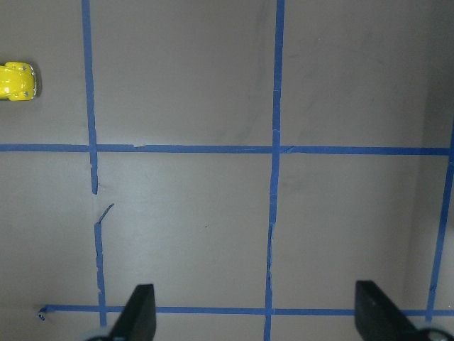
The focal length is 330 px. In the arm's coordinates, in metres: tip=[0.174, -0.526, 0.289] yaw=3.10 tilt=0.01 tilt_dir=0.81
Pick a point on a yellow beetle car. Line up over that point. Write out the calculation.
Yellow beetle car: pixel (18, 77)
Spot straight below the gripper: (239, 186)
Error right in the image ≈ -0.271 m
Error up in the image ≈ 0.148 m
Image right, in the arm's axes = (cos(yaw), sin(yaw)) = (cos(3.10), sin(3.10)) = (-0.999, 0.042)
Image up, in the arm's axes = (-sin(yaw), cos(yaw)) = (-0.042, -0.999)
Move = error right × image right + error up × image up = -0.271 × (-0.999, 0.042) + 0.148 × (-0.042, -0.999) = (0.265, -0.159) m
Target = tip + move = (0.174, -0.526) + (0.265, -0.159) = (0.439, -0.685) m
Distance to move = √(0.265² + (-0.159)²) = 0.309 m
Lined up to begin with (within 0.02 m)? 0.309 ≥ 0.02, so no
